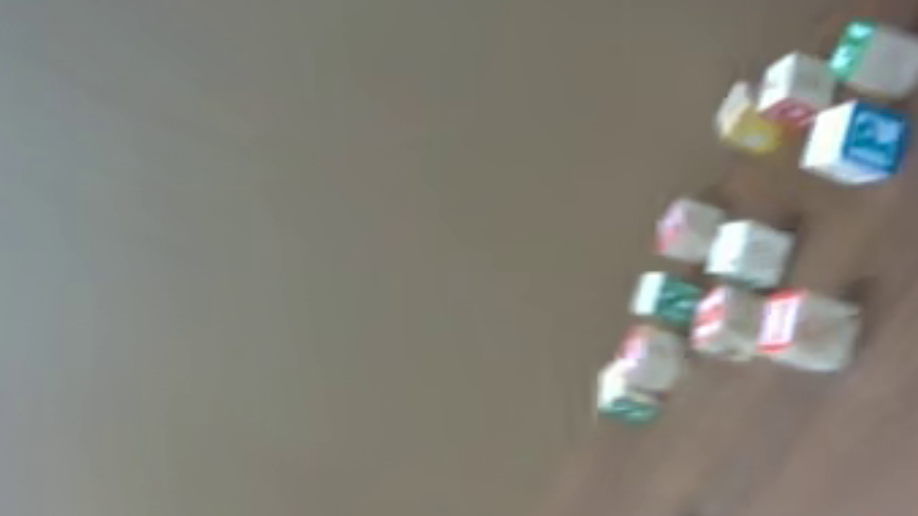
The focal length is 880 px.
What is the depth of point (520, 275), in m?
0.66
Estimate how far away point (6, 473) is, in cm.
75.9
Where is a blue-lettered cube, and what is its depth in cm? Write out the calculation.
Position in the image: (854, 148)
Edge pixels: (843, 183), (870, 103)
Apparent size = √((870 − 843)² + (183 − 103)²) = 84 px
True size ≈ 4.1 cm
Distance from the camera = focal length × true size ÷ apparent size = 880 × 4.1 ÷ 84 = 43.0 cm
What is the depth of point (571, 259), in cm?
65.0
